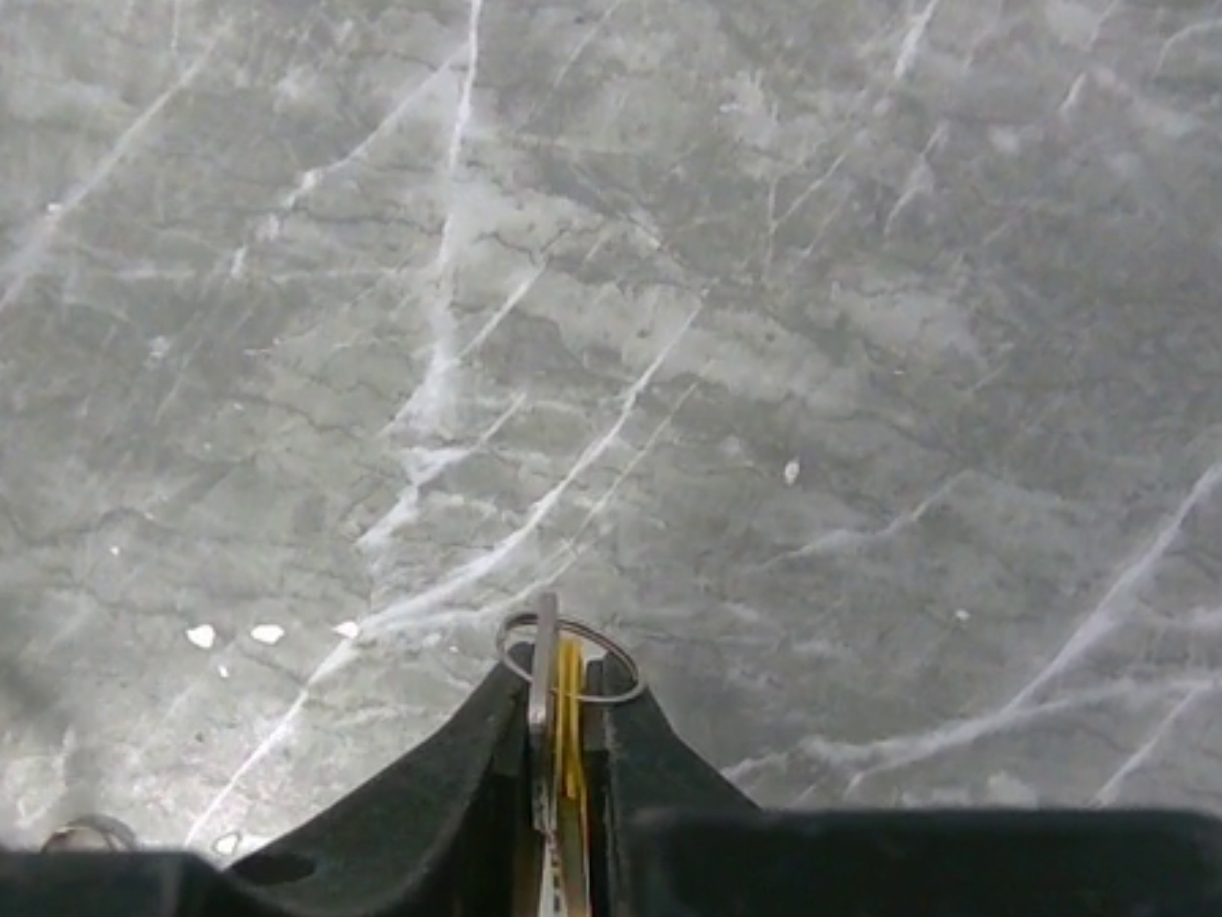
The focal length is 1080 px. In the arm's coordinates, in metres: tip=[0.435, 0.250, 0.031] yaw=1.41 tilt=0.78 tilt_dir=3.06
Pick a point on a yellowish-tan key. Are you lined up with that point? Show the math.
Yellowish-tan key: pixel (571, 710)
Going straight down, the gripper lands at: (602, 631)
Offset right in the picture: about 0.001 m
Offset up in the picture: about 0.001 m
Picture right, in the arm's axes = (cos(yaw), sin(yaw)) = (cos(1.41), sin(1.41)) = (0.160, 0.987)
Picture up, in the arm's axes = (-sin(yaw), cos(yaw)) = (-0.987, 0.160)
Move = offset right * picture right + offset up * picture up = 0.001 * (0.160, 0.987) + 0.001 * (-0.987, 0.160) = (-0.001, 0.001) m
Goal = tip + move = (0.435, 0.250) + (-0.001, 0.001) = (0.434, 0.251) m
Length of the move = sqrt((-0.001)^2 + 0.001^2) = 0.001 m
Lined up (within 0.02 m)? 0.001 < 0.02, so yes
